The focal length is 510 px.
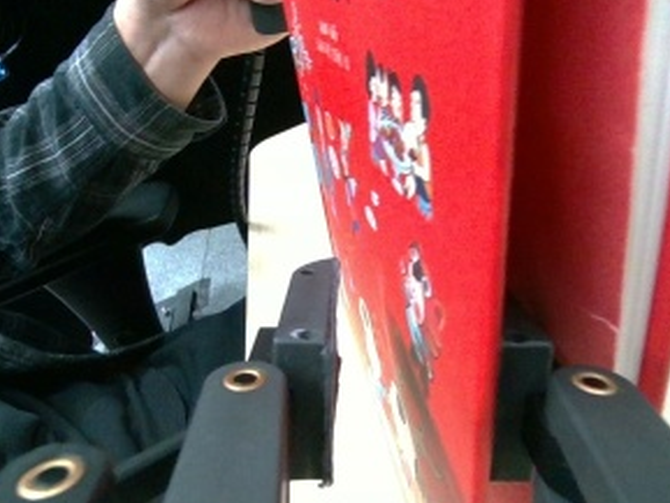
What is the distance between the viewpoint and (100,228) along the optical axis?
45.3 cm

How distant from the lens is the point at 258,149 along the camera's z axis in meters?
0.56

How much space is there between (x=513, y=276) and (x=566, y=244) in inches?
0.63

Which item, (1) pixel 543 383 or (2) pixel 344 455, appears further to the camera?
(2) pixel 344 455

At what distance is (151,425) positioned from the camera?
0.36 m

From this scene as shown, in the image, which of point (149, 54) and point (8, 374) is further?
point (8, 374)

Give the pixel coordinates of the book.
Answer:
(430, 124)

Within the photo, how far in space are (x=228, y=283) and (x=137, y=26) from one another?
1.31m

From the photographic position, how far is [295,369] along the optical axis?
77mm

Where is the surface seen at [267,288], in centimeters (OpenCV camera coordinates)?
(-4.9, 2.7, 36.8)

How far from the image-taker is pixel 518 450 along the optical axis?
7.8 centimetres

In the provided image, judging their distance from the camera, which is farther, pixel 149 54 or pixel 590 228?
pixel 149 54

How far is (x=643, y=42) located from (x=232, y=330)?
38.3 cm

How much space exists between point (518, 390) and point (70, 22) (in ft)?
4.22

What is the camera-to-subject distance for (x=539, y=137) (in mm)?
76

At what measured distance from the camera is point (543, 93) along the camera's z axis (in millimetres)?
73

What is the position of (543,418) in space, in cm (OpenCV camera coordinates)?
(3.0, 2.4, 7.1)

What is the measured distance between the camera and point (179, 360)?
1.338 ft
